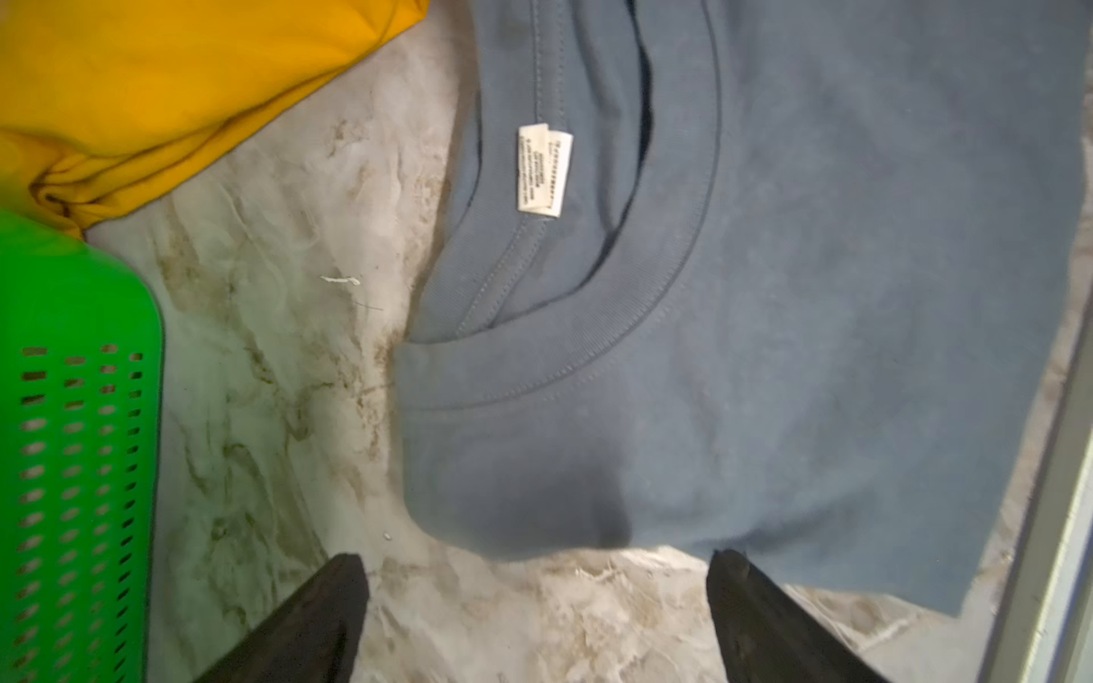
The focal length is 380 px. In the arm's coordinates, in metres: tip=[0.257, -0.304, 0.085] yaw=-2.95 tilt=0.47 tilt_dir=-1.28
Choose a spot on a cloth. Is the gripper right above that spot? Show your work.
Cloth: pixel (138, 86)
Spot straight below the gripper: (547, 492)
Error right in the image ~ -0.157 m
Error up in the image ~ 0.147 m
Image right, in the arm's axes = (cos(yaw), sin(yaw)) = (cos(-2.95), sin(-2.95)) = (-0.982, -0.190)
Image up, in the arm's axes = (-sin(yaw), cos(yaw)) = (0.190, -0.982)
Move = error right * image right + error up * image up = -0.157 * (-0.982, -0.190) + 0.147 * (0.190, -0.982) = (0.182, -0.115) m
Goal = tip + move = (0.257, -0.304) + (0.182, -0.115) = (0.439, -0.419) m
Length of the move = sqrt(0.182**2 + (-0.115)**2) = 0.215 m
Lined up (within 0.02 m)? 0.215 >= 0.02, so no
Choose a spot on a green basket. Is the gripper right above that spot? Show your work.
Green basket: pixel (100, 475)
Spot straight below the gripper: (547, 492)
Error right in the image ~ -0.172 m
Error up in the image ~ 0.007 m
Image right, in the arm's axes = (cos(yaw), sin(yaw)) = (cos(-2.95), sin(-2.95)) = (-0.982, -0.190)
Image up, in the arm's axes = (-sin(yaw), cos(yaw)) = (0.190, -0.982)
Move = error right * image right + error up * image up = -0.172 * (-0.982, -0.190) + 0.007 * (0.190, -0.982) = (0.170, 0.026) m
Goal = tip + move = (0.257, -0.304) + (0.170, 0.026) = (0.427, -0.278) m
Length of the move = sqrt(0.170**2 + 0.026**2) = 0.172 m
Lined up (within 0.02 m)? 0.172 >= 0.02, so no
